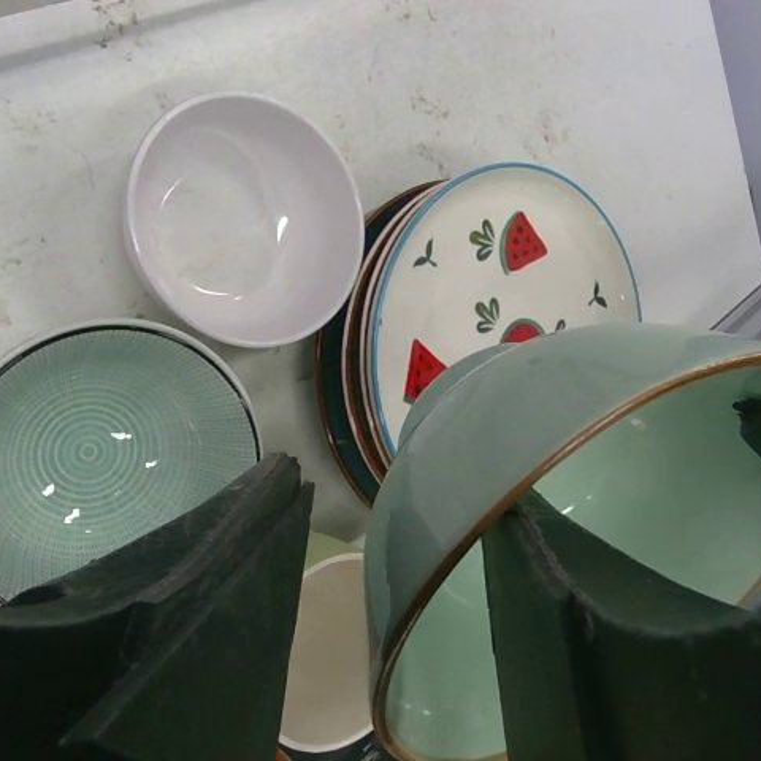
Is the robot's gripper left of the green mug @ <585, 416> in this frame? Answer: Yes
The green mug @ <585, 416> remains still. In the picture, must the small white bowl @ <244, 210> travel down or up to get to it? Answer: Down
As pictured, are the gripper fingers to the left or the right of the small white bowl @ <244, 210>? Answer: Right
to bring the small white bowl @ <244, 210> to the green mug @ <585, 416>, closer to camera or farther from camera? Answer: Closer
